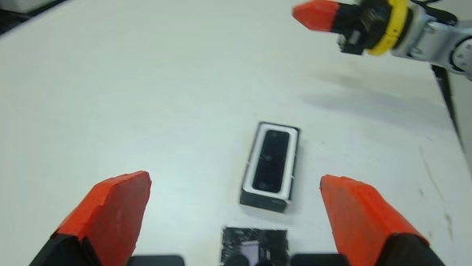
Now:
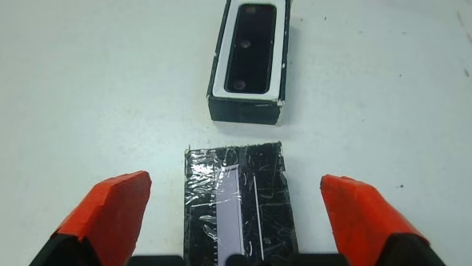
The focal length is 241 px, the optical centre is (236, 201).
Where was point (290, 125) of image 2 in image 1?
[293, 215]
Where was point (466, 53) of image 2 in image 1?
[422, 178]
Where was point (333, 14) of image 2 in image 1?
[328, 140]
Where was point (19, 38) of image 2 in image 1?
[103, 121]
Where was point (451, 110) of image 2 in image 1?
[408, 218]
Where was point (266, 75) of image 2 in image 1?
[280, 181]
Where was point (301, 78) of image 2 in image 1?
[303, 183]
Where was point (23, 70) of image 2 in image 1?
[105, 146]
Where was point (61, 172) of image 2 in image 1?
hidden
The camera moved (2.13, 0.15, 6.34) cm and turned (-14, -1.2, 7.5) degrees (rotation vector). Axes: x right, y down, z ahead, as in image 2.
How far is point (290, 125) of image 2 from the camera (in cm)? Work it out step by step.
In image 1: (293, 215)
Lens distortion: small
With the camera's turn undone = (293, 215) rotated by (14, 1.2, -7.5) degrees = (297, 147)
Parallax in y = 147 - 125 = 22 px
Pixels from centre = 147 - 201 = -54 px
Depth = (focal length * move down - pixels from centre * move ahead) / parallax = (241 * 0.15 - (-54) * 6.34) / 22 = (36.15 - (-342.36)) / 22 = 378.51 / 22 = 17.2 cm
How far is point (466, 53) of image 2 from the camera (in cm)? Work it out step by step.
In image 1: (422, 178)
Lens distortion: too large to triangulate
Estimated depth ~ 18.5 cm
